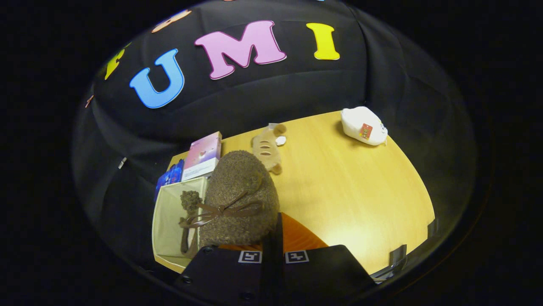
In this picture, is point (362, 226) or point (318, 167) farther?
point (318, 167)

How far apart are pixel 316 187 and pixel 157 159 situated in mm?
1029

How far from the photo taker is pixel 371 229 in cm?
25.2

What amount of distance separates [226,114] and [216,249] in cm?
69.7

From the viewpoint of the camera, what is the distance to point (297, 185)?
0.42 metres

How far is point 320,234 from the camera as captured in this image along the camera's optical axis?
29.3cm

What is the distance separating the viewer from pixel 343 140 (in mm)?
493

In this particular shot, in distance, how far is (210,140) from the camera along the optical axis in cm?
54.1

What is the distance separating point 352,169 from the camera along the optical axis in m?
0.40

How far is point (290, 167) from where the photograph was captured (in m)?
0.47

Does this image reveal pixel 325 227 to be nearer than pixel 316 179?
Yes

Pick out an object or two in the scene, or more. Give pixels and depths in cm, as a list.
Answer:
- shoe (239, 199): 11.7 cm
- open box (169, 221): 29.3 cm
- white plush (365, 125): 37.4 cm
- tan plush (267, 148): 46.4 cm

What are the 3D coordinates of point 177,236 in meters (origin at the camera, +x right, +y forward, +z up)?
(-0.312, 0.288, -0.284)

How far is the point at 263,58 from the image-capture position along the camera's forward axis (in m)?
0.45

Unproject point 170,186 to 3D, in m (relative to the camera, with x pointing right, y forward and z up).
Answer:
(-0.306, 0.317, -0.093)

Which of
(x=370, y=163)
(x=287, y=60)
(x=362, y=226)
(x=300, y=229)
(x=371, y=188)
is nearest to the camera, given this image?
(x=300, y=229)

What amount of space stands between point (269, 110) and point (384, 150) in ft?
1.88

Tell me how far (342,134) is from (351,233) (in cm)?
42.6
